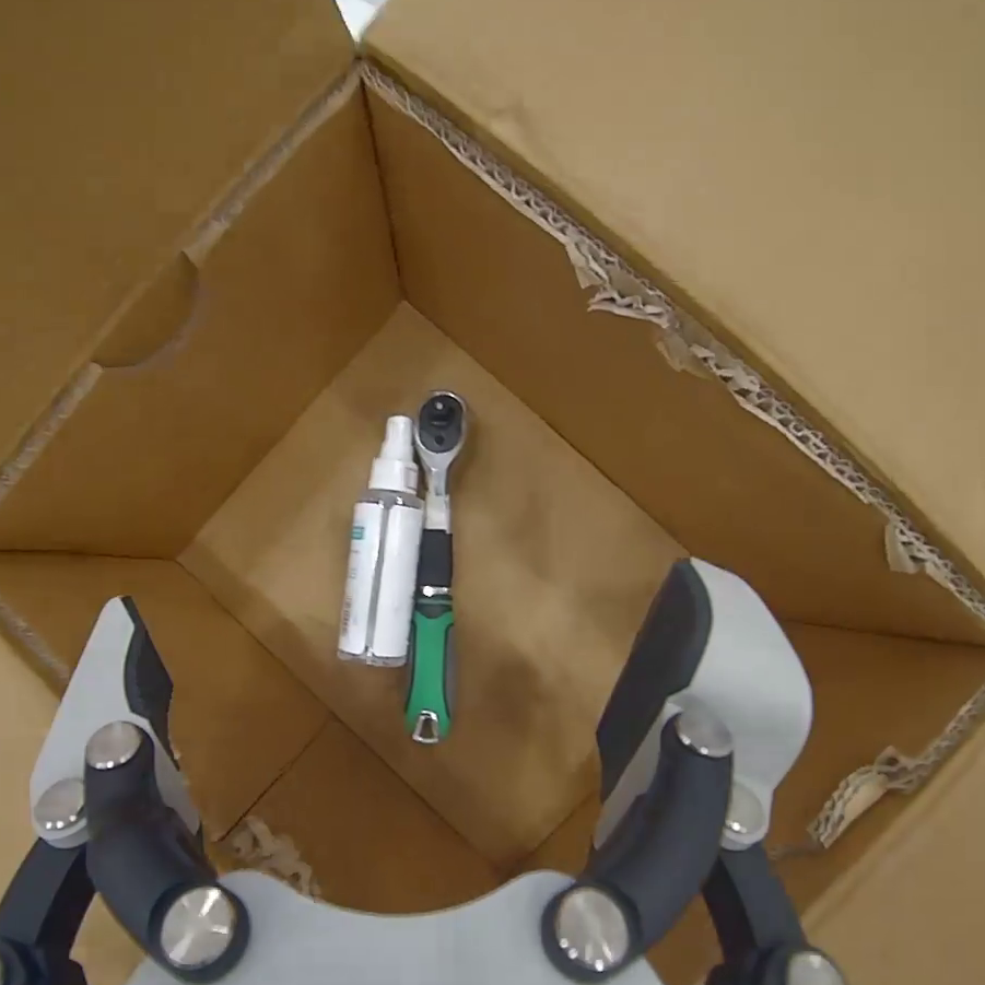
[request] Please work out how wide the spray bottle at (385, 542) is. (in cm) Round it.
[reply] About 4cm
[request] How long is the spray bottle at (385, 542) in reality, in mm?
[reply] About 138mm
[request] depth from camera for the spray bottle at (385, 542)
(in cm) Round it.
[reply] About 29cm
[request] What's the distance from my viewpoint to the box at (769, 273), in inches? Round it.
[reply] About 6in
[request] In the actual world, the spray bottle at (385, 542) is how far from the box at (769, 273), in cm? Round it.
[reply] About 20cm
